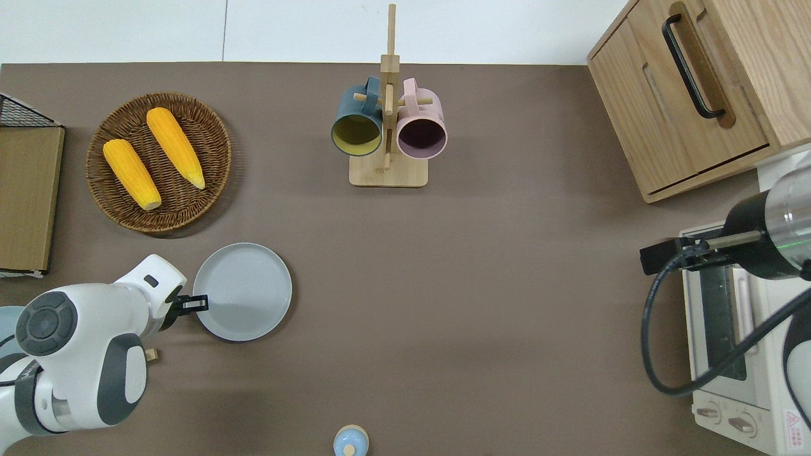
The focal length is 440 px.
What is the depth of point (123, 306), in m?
0.561
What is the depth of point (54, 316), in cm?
48.3
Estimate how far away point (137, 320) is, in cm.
59.2
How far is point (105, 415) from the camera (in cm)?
51.4
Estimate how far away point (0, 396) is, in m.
0.501
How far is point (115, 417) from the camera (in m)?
0.525
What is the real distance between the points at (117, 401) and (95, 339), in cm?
8.0
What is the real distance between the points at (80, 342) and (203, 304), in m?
0.252
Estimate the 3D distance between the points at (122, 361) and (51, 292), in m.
0.112
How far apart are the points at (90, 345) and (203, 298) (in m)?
0.241
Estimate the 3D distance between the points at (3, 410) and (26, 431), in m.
0.037
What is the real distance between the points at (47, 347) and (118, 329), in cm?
7.9
